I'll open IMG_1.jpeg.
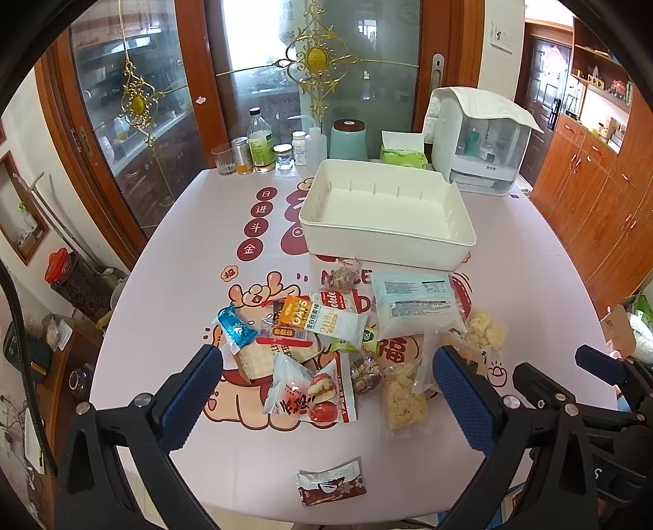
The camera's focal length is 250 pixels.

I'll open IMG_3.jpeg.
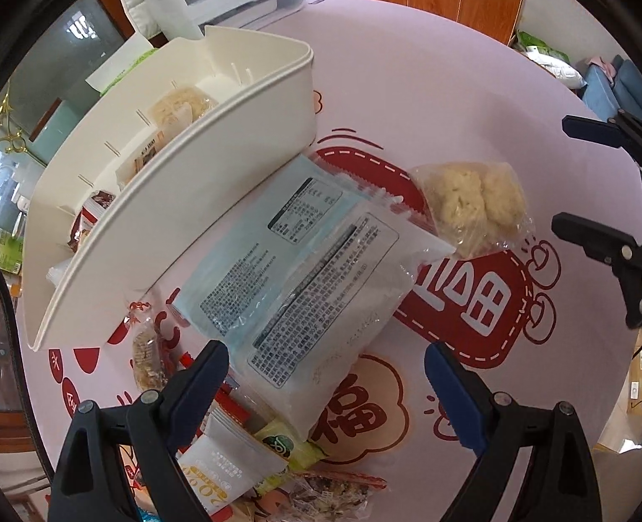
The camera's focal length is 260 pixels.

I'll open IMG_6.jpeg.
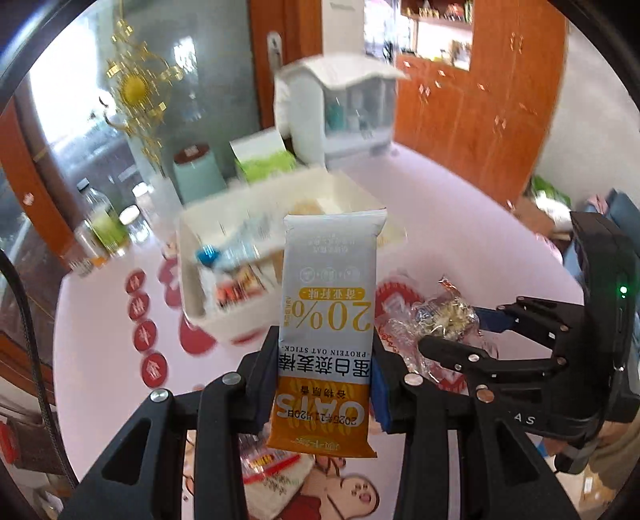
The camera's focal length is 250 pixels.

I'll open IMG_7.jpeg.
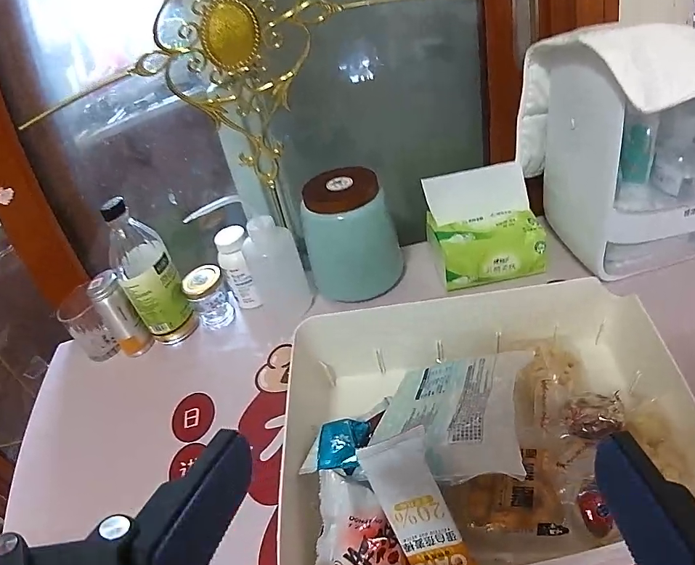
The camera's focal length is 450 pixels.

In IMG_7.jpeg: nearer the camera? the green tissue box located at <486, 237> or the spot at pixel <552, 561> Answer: The spot at pixel <552, 561>
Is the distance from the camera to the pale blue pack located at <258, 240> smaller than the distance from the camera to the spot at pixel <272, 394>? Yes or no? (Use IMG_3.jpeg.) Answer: No
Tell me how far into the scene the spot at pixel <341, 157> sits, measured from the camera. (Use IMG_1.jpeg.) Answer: 0.653m
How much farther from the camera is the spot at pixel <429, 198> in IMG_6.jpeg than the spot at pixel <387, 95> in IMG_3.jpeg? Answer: 0.329m
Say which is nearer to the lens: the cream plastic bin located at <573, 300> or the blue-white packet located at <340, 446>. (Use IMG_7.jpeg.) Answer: The blue-white packet
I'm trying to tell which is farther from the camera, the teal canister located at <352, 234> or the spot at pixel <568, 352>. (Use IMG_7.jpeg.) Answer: The teal canister located at <352, 234>
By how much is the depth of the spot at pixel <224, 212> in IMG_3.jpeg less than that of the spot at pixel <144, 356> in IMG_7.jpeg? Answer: 0.363m
